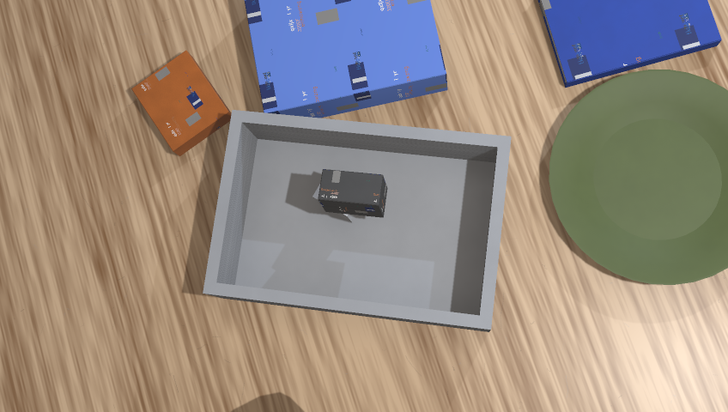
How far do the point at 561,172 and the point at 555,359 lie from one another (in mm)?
201

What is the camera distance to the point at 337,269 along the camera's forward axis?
3.138 ft

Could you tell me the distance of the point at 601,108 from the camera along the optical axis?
0.94 m

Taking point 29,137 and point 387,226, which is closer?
point 387,226

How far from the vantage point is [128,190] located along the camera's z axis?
1.00 metres

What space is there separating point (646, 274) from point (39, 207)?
69.3 cm

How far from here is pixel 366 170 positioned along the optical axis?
973 millimetres

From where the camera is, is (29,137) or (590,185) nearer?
(590,185)

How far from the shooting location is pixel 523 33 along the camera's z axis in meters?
0.98

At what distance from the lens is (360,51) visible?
0.94 meters

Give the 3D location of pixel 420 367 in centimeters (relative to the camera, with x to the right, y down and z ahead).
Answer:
(6.1, 17.6, 93.0)

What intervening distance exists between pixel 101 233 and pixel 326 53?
13.25 inches

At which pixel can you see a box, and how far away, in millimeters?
(182,103), 988 millimeters

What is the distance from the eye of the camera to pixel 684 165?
0.93m

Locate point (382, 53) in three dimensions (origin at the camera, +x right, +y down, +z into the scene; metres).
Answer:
(0.020, -0.167, 0.937)

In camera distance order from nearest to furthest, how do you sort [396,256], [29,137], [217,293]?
[217,293] < [396,256] < [29,137]

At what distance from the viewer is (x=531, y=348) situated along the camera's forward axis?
3.018ft

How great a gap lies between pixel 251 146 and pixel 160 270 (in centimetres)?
17.7
